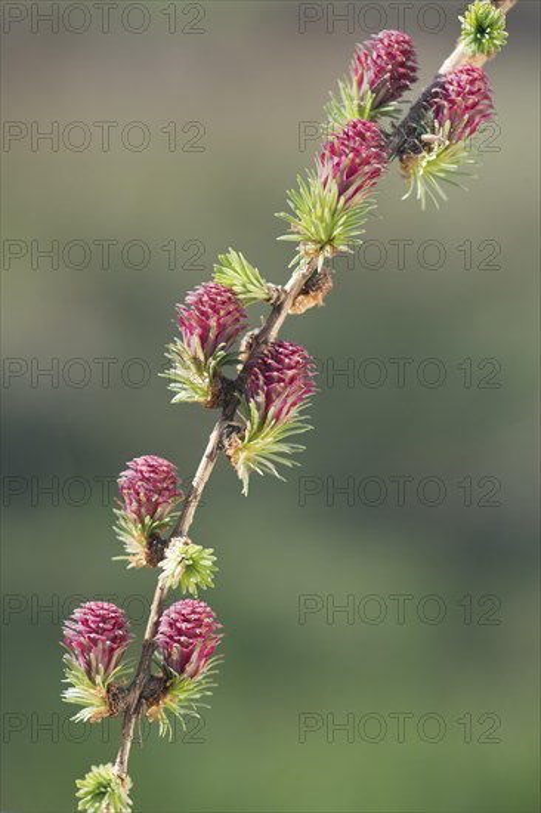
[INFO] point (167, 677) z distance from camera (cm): 26.0
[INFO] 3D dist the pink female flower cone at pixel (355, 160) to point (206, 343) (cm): 3.6
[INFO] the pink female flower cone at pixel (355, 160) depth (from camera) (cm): 26.2
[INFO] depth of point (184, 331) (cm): 26.5
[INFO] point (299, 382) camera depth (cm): 25.9
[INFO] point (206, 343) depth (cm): 26.3
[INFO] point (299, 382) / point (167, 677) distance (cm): 4.9
